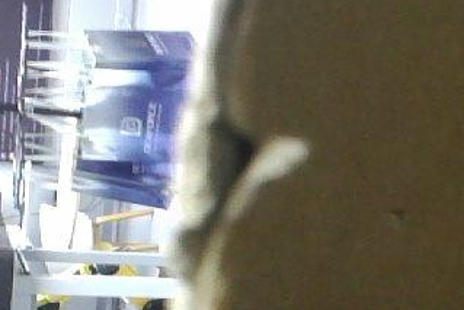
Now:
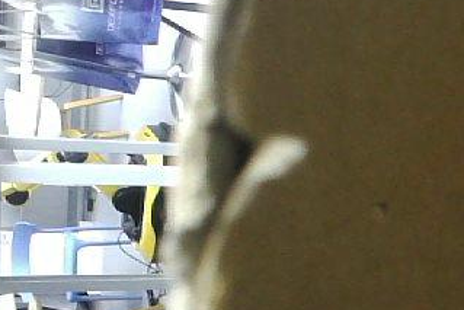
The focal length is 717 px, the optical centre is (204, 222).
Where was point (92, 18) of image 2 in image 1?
[130, 140]
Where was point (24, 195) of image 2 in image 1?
[54, 307]
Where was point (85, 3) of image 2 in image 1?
[123, 127]
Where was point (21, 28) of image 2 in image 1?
[60, 149]
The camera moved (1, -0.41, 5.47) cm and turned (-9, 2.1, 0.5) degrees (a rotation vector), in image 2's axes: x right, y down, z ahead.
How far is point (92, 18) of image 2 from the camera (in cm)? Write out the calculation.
In image 1: (130, 140)
Lens distortion: small
With the camera's turn undone = (130, 140) rotated by (9, -2.1, -0.5) degrees = (99, 23)
Disparity in x = 99 - 92 = 7 px, too small to triangulate
Depth: about 245.5 cm
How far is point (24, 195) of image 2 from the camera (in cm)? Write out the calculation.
In image 1: (54, 307)
Lens distortion: small
With the camera's turn undone = (54, 307) rotated by (9, -2.1, -0.5) degrees = (28, 196)
Disparity in x = 28 - 24 = 4 px, too small to triangulate
Depth: about 362.0 cm
